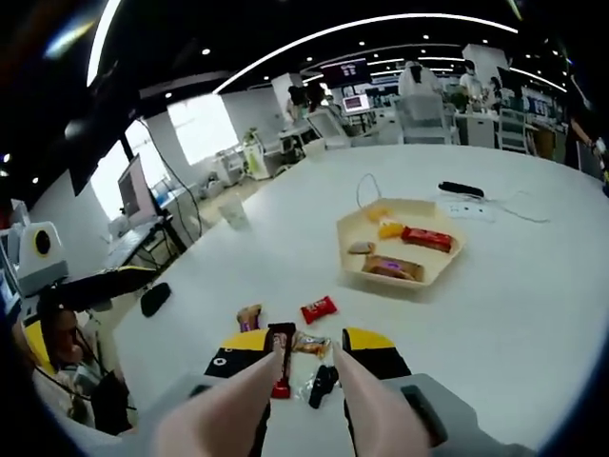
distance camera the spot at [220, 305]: 12.1 inches
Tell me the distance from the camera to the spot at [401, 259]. 10.6 inches
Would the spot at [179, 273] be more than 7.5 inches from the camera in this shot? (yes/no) yes
